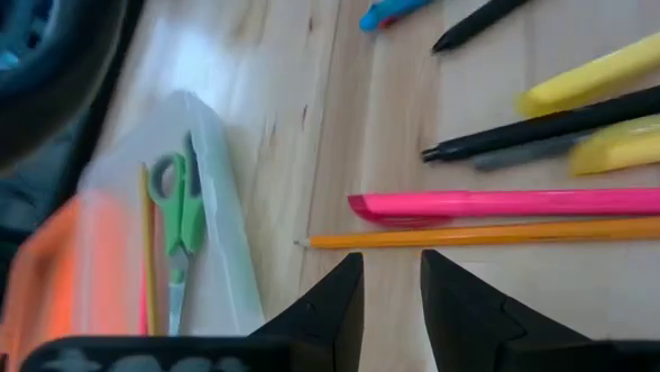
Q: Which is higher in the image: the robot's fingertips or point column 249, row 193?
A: point column 249, row 193
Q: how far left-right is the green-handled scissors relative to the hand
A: left by 14.2 centimetres
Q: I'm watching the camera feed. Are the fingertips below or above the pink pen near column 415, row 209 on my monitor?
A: below
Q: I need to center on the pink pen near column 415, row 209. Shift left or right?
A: right
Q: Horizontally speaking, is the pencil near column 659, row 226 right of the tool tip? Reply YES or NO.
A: YES
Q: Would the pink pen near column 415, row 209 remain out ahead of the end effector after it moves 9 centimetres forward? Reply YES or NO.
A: NO
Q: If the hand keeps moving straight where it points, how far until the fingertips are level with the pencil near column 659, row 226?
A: roughly 2.1 centimetres
